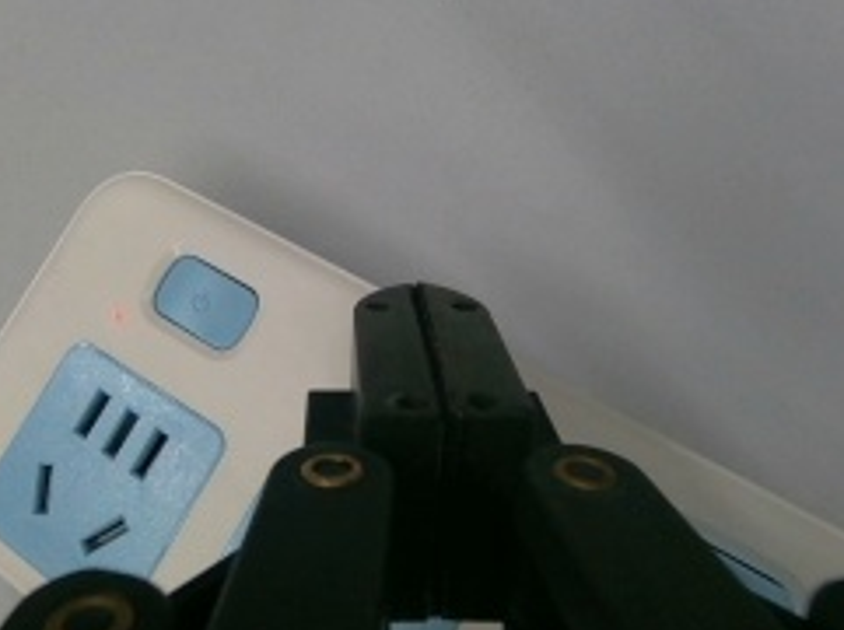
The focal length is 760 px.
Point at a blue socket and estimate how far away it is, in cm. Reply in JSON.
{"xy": [96, 463], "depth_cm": 12.2}
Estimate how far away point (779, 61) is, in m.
0.14
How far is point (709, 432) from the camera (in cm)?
12.7
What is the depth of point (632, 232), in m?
0.14
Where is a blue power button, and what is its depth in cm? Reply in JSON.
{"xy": [201, 299], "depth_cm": 12.6}
